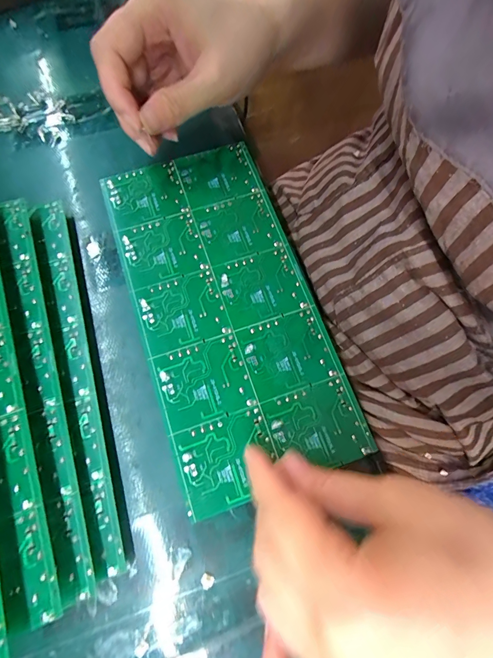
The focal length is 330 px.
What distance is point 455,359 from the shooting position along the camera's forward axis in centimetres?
24.7

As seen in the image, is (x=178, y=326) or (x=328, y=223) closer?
(x=178, y=326)

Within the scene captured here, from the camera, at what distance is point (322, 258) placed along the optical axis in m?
0.317

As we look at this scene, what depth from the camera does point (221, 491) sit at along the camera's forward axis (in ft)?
0.578

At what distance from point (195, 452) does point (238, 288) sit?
100mm

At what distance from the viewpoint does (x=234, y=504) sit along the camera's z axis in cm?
17.4

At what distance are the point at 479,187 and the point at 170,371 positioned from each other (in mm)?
190

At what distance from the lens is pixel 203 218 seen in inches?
8.91

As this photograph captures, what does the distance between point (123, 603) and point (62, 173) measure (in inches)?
10.50

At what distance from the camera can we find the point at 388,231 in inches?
10.43

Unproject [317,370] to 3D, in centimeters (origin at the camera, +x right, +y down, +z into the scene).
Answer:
(4.2, 2.5, 19.7)

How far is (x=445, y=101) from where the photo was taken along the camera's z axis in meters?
0.155

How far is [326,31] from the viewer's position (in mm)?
252

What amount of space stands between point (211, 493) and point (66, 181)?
226mm

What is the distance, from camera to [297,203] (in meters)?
0.363

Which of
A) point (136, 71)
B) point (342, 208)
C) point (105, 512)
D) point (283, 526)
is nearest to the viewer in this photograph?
point (283, 526)

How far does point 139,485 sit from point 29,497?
5.1 centimetres

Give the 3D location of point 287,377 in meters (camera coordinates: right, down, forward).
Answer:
(0.024, 0.028, 0.196)

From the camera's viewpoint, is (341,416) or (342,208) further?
(342,208)

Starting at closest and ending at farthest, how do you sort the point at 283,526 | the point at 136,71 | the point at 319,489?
the point at 283,526
the point at 319,489
the point at 136,71

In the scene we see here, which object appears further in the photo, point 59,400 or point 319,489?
point 59,400

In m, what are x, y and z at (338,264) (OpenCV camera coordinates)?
(0.085, -0.060, 0.307)
